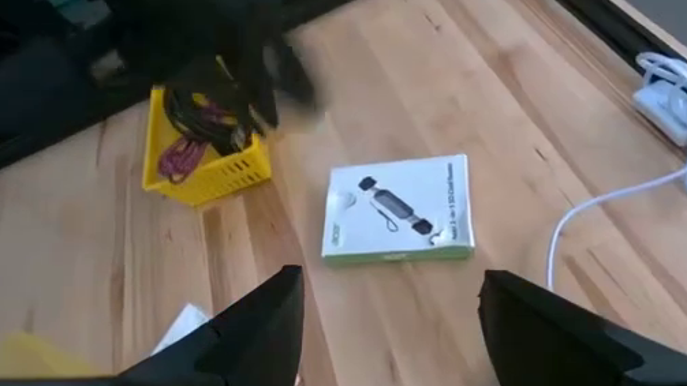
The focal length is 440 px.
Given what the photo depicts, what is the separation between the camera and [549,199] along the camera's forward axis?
332 mm

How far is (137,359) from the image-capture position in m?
0.372

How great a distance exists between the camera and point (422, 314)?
315 millimetres

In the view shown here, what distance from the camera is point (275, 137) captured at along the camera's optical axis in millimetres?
468

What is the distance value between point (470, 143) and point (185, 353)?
353 millimetres

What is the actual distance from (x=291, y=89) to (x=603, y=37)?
306 mm

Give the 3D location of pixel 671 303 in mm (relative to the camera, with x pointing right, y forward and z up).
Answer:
(206, 268, -69)

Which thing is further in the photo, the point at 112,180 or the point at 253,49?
the point at 112,180

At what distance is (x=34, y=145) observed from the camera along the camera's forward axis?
59.9cm

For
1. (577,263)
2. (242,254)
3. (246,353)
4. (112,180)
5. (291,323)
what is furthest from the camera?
(112,180)

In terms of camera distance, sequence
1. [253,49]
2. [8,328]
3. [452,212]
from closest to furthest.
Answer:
[253,49] → [452,212] → [8,328]

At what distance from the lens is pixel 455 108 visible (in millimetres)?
411

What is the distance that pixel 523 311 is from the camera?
0.080 metres

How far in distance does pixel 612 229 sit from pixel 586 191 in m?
0.035

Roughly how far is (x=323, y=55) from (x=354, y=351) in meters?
0.340

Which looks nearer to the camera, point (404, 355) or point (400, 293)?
point (404, 355)

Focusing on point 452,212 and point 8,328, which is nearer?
point 452,212

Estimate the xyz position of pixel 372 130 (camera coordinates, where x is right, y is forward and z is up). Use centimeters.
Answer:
(2.8, 42.9, 6.0)

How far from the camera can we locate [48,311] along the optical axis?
43.5cm

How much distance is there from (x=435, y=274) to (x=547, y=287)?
0.078 metres

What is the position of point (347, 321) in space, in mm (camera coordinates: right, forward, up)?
(3, 331, -97)

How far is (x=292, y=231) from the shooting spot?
1.289ft

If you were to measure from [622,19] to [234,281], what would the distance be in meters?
0.409
